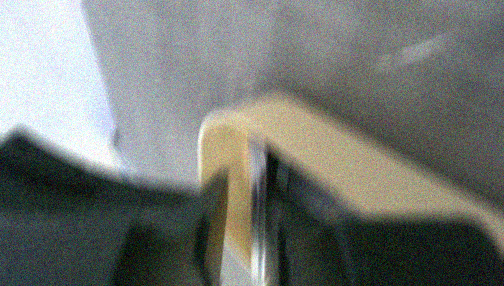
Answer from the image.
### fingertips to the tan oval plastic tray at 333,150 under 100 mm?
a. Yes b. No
a. Yes

